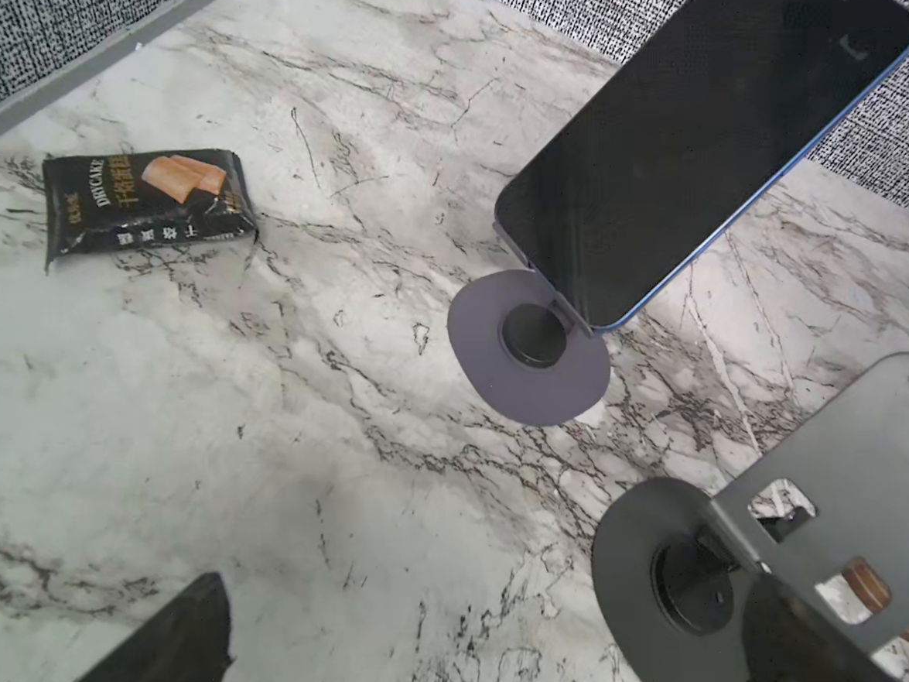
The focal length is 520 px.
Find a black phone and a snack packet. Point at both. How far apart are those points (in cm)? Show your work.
Black phone: at (783, 39), depth ≈ 18.3 cm
Snack packet: at (159, 198), depth ≈ 21.3 cm
Difference across the image ≈ 24.2 cm
Depth difference = 21.3 − 18.3 = 3.0 cm
Total distance = √(difference across the image² + depth difference²) = √(24.2² + 3.0²) = 24.4 cm
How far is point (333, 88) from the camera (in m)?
0.32
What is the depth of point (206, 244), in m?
0.23
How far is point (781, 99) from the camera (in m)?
0.18
